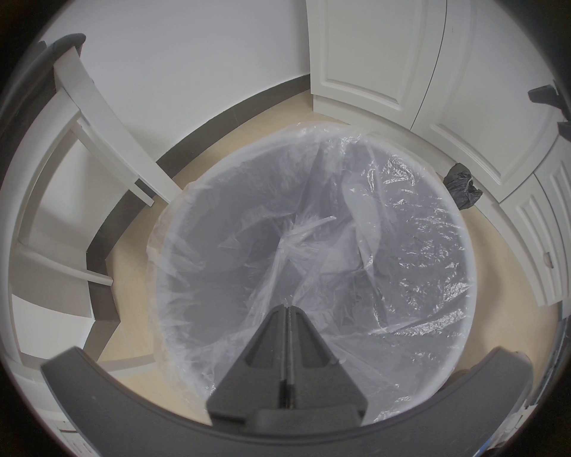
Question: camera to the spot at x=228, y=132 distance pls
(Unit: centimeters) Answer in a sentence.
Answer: The spot at x=228, y=132 appears at a camera distance of 57 centimeters.

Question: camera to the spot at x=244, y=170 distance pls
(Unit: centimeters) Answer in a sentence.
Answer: The spot at x=244, y=170 appears at a camera distance of 13 centimeters.

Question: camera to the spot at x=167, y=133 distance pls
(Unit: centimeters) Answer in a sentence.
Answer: The spot at x=167, y=133 appears at a camera distance of 39 centimeters.

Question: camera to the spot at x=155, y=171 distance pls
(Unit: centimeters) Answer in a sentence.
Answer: The spot at x=155, y=171 appears at a camera distance of 15 centimeters.

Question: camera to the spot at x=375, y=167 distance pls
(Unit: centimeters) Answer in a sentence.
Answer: The spot at x=375, y=167 appears at a camera distance of 12 centimeters.

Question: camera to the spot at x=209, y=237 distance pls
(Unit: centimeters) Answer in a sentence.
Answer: The spot at x=209, y=237 appears at a camera distance of 12 centimeters.

